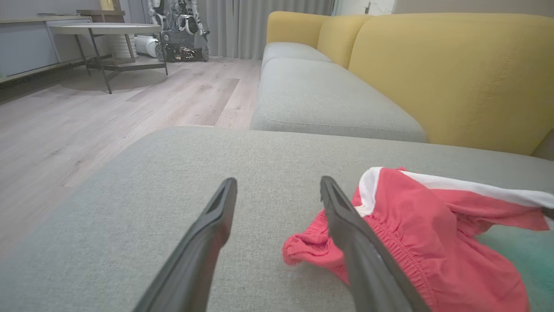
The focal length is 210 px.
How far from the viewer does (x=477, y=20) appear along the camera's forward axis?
589 mm

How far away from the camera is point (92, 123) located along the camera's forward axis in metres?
1.22

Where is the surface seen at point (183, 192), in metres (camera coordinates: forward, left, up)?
(0.286, 0.127, -0.037)

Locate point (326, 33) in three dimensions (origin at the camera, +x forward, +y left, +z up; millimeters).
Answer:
(2170, -509, 1371)

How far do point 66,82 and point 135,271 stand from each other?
99.47 inches

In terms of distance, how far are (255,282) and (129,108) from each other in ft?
5.46

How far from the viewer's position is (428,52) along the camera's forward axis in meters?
0.74

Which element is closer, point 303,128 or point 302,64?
point 303,128

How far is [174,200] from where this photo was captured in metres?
0.27

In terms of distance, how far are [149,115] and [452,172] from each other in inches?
61.51

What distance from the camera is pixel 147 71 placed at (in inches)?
90.32

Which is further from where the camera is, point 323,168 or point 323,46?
point 323,46

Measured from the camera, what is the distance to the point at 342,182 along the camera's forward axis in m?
0.32

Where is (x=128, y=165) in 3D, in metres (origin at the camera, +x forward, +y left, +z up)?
(0.341, 0.244, -0.001)

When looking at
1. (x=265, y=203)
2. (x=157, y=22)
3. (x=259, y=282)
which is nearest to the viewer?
(x=259, y=282)

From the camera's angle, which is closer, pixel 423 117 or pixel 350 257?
pixel 350 257

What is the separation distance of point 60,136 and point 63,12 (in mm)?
2004

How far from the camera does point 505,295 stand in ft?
0.53

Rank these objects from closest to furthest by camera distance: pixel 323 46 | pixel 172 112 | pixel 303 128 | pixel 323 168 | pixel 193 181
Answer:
1. pixel 193 181
2. pixel 323 168
3. pixel 303 128
4. pixel 172 112
5. pixel 323 46

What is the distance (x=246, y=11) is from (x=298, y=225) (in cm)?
383.2

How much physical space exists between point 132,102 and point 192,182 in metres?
1.62

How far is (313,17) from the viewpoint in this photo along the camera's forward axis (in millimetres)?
2492

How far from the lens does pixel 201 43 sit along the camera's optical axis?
3.00 m
